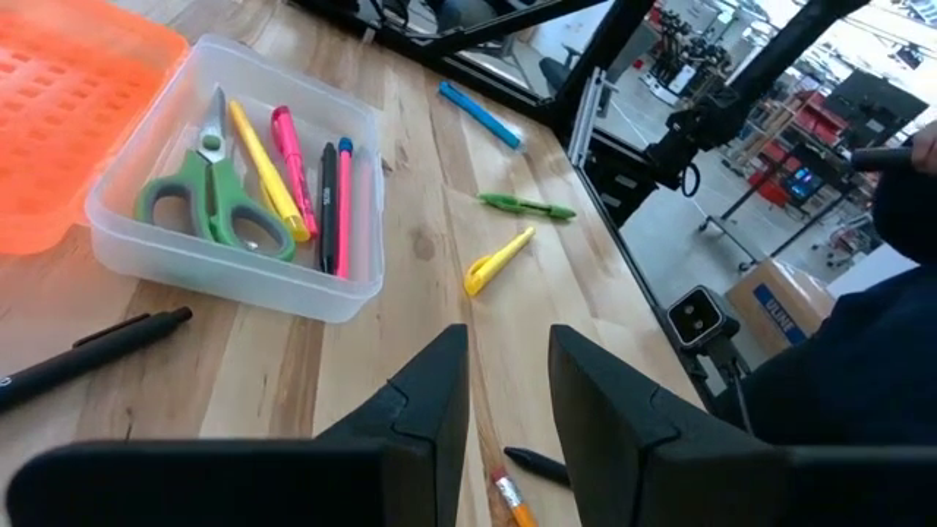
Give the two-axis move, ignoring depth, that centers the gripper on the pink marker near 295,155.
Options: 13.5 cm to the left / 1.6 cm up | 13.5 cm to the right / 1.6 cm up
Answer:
13.5 cm to the left / 1.6 cm up
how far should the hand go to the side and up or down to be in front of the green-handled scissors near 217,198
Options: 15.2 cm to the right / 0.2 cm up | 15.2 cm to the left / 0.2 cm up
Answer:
15.2 cm to the left / 0.2 cm up
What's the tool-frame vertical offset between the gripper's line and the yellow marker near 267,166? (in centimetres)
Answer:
1.3 cm up.
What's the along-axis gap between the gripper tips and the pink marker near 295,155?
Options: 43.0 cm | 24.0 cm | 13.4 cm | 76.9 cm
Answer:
24.0 cm
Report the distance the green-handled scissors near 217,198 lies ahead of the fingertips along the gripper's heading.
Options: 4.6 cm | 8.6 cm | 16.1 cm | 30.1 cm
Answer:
16.1 cm
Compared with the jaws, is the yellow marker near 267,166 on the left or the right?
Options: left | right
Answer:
left
